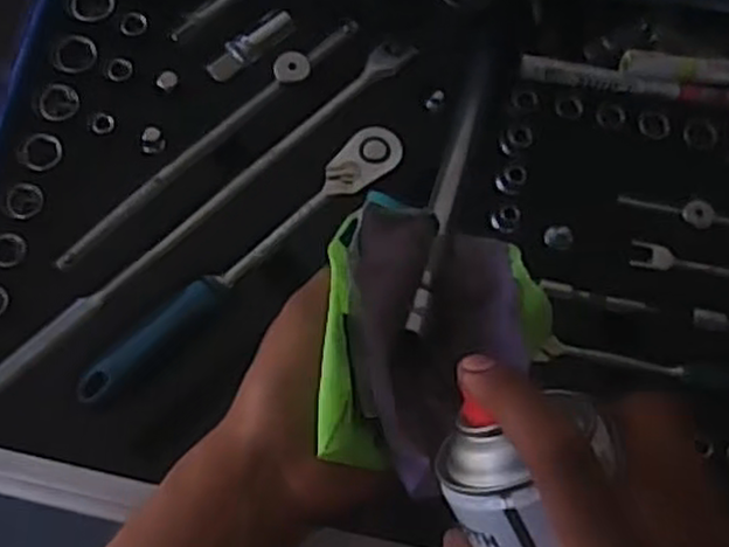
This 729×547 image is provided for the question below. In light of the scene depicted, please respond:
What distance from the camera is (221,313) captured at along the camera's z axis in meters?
0.482

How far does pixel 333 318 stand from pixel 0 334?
0.715ft

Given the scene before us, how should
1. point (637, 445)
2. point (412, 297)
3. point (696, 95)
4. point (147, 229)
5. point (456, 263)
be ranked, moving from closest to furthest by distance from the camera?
point (637, 445), point (412, 297), point (456, 263), point (147, 229), point (696, 95)

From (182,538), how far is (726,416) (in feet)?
1.024

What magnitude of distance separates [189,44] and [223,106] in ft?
0.148

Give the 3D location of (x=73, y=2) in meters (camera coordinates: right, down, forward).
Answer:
(-0.180, -0.166, 0.486)

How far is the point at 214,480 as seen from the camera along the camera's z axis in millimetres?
334

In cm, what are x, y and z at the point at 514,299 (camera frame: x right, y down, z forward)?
(6.2, 1.1, 36.9)

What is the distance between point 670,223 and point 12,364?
392mm

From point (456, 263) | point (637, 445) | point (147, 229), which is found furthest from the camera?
point (147, 229)

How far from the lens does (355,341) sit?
0.338 metres

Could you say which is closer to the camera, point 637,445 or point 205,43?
point 637,445

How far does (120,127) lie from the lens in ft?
1.568

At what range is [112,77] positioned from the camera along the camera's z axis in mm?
482

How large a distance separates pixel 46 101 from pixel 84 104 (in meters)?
0.022

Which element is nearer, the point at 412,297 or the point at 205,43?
the point at 412,297

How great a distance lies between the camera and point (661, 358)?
0.500 metres

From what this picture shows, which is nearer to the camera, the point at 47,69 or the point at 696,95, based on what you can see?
the point at 47,69

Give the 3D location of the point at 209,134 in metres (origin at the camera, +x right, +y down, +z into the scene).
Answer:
(-0.095, -0.084, 0.491)

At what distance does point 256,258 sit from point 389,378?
172 mm

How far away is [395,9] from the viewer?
1.702ft

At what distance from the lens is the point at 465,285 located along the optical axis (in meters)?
0.421

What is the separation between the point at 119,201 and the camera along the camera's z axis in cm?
47.3
